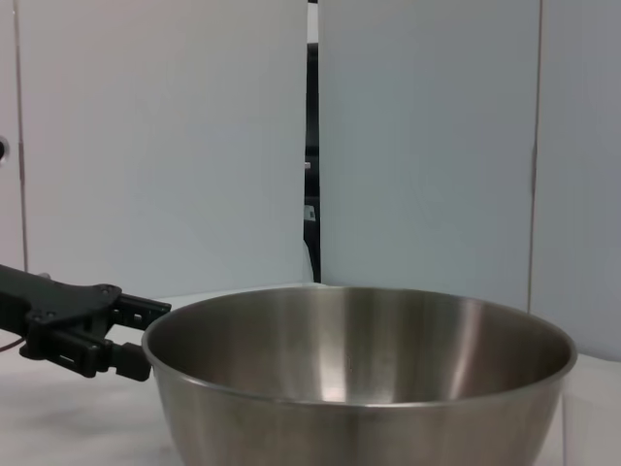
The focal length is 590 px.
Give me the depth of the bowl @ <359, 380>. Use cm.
39.8

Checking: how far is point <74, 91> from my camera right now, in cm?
74.7

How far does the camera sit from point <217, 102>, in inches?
33.7

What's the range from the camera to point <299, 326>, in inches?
16.0

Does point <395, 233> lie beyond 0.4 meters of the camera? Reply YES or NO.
YES

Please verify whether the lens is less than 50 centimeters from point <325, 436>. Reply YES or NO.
YES

